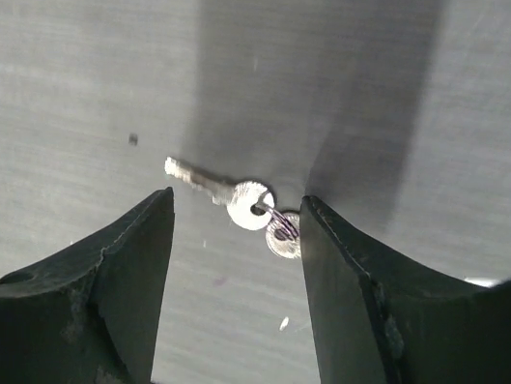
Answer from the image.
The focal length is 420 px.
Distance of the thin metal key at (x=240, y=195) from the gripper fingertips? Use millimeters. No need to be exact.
9 millimetres

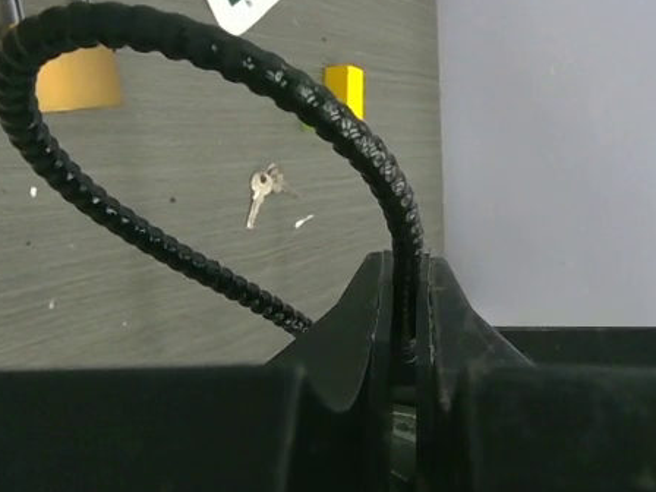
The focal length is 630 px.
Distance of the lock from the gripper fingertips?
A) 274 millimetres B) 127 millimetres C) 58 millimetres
A

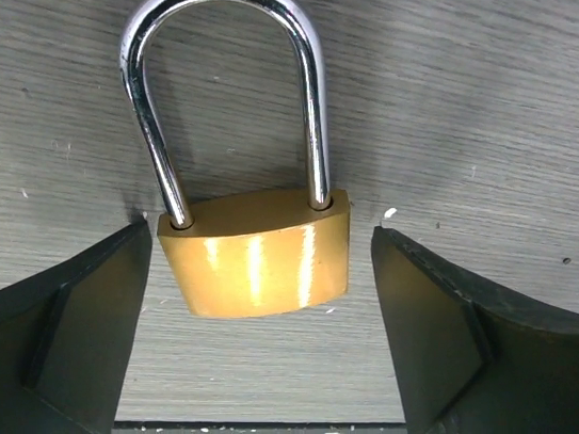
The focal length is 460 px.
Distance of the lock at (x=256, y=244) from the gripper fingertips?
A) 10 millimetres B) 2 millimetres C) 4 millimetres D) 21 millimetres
D

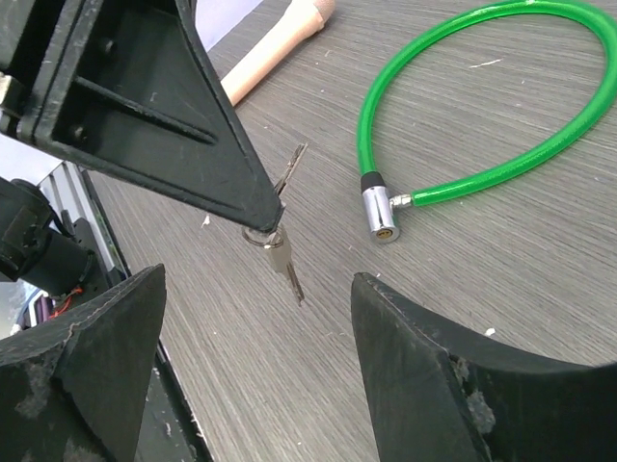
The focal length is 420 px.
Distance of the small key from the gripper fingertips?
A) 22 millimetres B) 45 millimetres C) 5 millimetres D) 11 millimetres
A

